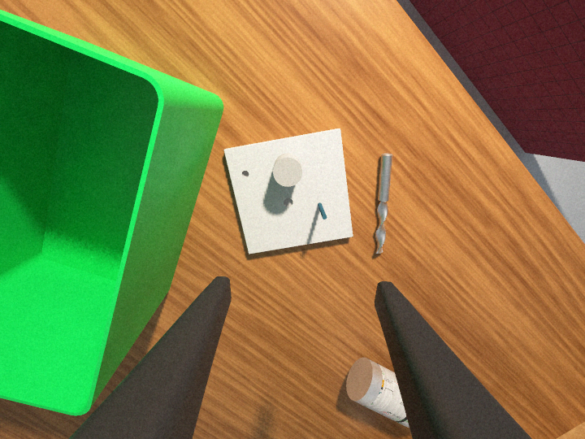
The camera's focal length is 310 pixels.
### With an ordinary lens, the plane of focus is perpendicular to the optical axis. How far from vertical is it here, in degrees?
71°

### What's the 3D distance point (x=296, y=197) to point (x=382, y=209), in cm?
9.4 cm

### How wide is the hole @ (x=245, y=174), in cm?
0.7 cm

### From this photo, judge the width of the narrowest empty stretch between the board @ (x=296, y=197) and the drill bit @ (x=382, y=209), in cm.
2.6 cm

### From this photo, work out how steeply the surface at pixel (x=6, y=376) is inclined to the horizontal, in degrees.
90°

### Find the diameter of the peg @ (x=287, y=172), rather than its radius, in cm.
2.7 cm

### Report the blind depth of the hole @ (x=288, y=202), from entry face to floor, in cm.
0.5 cm

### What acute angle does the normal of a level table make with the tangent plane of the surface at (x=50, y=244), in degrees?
90°

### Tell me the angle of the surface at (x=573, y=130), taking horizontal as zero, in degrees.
90°

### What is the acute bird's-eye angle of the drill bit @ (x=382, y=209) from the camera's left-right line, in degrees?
89°

